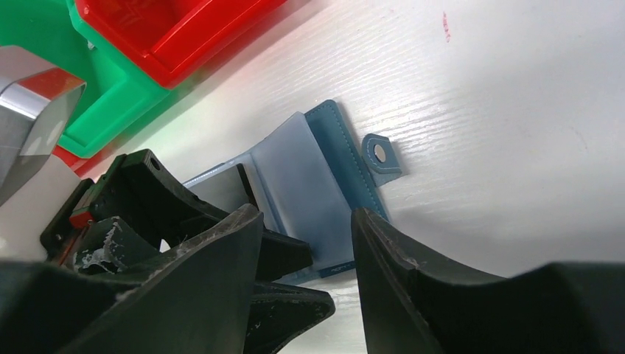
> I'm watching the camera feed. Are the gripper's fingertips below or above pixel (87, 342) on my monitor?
Above.
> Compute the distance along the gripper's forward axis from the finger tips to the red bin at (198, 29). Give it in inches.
4.8
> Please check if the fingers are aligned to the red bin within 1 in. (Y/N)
N.
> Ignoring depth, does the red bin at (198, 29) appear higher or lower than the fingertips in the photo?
Higher.
